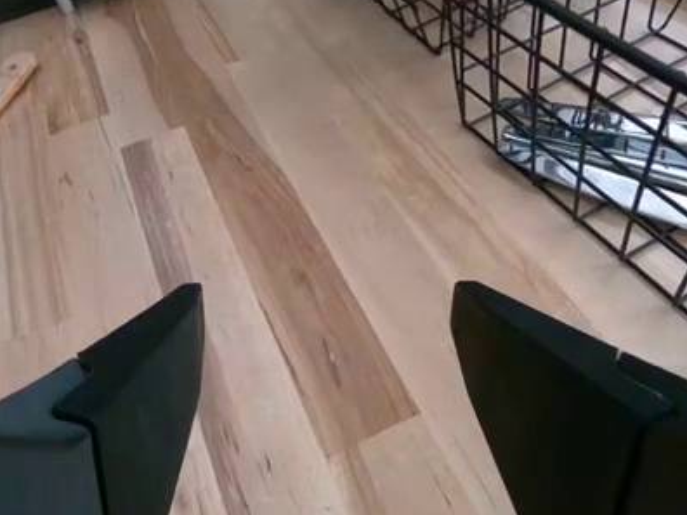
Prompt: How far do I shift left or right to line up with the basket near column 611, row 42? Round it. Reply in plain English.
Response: 10 cm right to line up with the basket near column 611, row 42.

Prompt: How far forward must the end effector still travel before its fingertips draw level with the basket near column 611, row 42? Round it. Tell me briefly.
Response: The basket near column 611, row 42: 10 cm.

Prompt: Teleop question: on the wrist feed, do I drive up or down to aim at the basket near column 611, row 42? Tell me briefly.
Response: Up, in the image.

